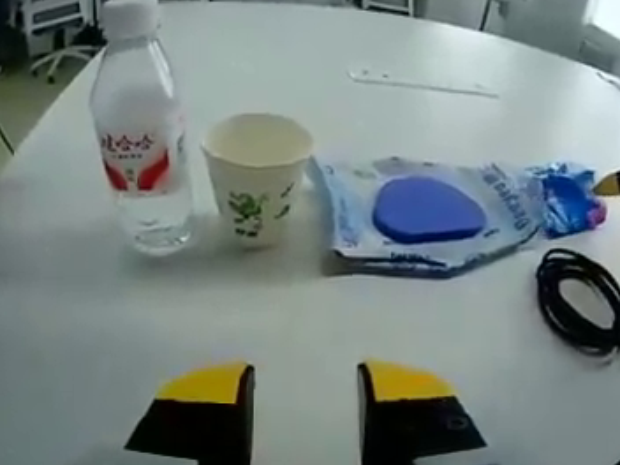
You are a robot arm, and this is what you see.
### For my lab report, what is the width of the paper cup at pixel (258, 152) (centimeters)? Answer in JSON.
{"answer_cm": 6}

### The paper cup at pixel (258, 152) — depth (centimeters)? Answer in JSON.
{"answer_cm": 27}

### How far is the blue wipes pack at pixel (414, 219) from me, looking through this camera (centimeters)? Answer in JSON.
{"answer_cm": 30}

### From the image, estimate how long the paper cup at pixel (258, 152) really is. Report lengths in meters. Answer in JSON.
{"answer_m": 0.09}

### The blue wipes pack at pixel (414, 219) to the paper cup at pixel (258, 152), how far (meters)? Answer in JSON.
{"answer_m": 0.14}

